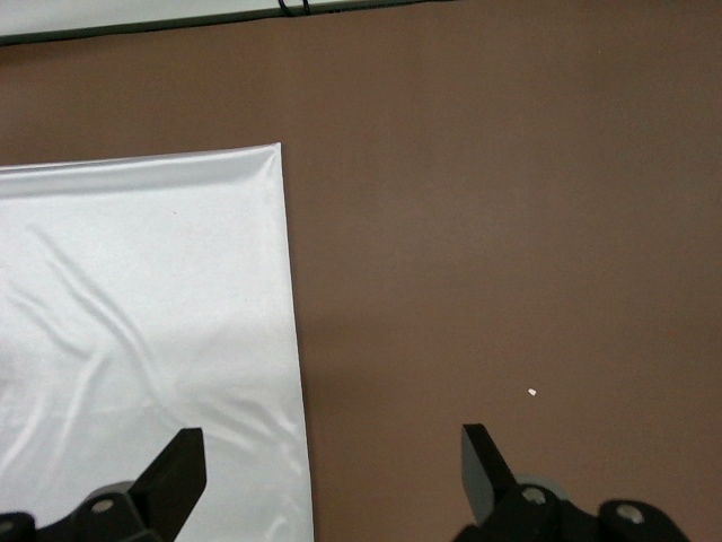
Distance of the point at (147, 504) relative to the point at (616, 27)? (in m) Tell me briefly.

Around 0.704 meters.

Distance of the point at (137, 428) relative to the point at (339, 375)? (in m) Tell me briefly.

Around 0.280 meters.

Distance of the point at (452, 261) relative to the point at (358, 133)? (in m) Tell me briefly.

Around 0.208 meters.

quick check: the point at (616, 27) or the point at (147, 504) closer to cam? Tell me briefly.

Going with the point at (147, 504).

